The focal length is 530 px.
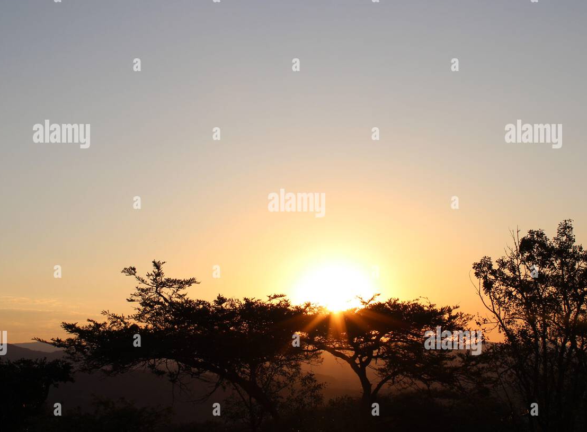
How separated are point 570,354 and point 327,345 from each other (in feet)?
56.6

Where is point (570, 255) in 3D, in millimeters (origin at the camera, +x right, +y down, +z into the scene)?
(11257, 1618, 21528)

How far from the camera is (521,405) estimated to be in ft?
85.4

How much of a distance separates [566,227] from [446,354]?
1420cm

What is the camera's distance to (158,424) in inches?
1347

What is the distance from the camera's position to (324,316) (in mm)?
34195

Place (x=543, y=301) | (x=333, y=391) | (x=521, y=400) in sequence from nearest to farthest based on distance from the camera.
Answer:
(x=543, y=301), (x=521, y=400), (x=333, y=391)

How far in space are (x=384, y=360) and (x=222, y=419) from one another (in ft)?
36.6

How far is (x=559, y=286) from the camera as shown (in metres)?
21.0

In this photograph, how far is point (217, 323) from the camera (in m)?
33.4

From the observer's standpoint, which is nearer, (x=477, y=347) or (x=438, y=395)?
(x=477, y=347)

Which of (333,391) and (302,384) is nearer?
(302,384)

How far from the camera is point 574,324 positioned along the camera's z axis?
2018cm

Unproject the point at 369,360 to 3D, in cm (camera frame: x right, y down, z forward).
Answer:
(498, 948, 3461)

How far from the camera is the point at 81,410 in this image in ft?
113

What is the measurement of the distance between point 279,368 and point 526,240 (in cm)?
1751

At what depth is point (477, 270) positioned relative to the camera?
2246 cm

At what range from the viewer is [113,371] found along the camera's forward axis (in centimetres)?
3236

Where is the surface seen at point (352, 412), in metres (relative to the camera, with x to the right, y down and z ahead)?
(3.40, 11.40, 30.65)

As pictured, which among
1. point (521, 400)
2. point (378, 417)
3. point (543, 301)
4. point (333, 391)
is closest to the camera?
point (543, 301)

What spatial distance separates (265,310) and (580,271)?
1816cm

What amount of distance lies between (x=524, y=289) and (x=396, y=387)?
51.4 ft
